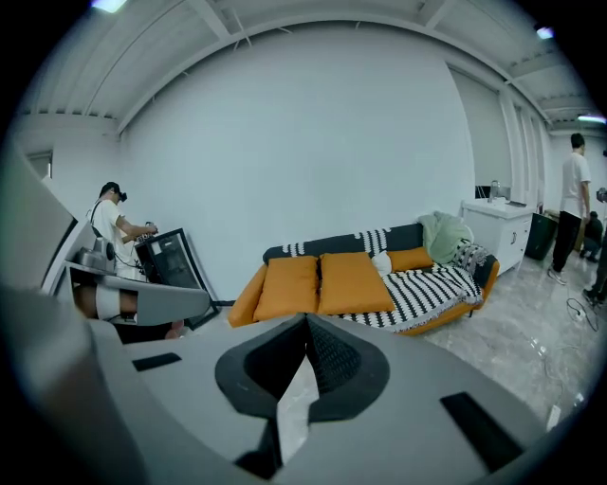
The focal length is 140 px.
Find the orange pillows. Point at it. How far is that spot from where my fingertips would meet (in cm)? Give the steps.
Where the fingertips would meet: at (296, 309), depth ≈ 10.7 cm
Orange pillows: at (351, 281), depth ≈ 80.0 cm
Ahead = object depth - fingertip depth = 80.0 - 10.7 = 69.3 cm
Right of the fingertips ≈ 27.3 cm
Down from the fingertips ≈ 18.0 cm
Straight-line distance = √(ahead² + right² + down²) = √(69.3² + 27.3² + 18.0²) = 76.6 cm
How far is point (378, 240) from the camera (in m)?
1.076
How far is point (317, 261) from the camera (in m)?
1.119
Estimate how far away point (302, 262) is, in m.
1.065
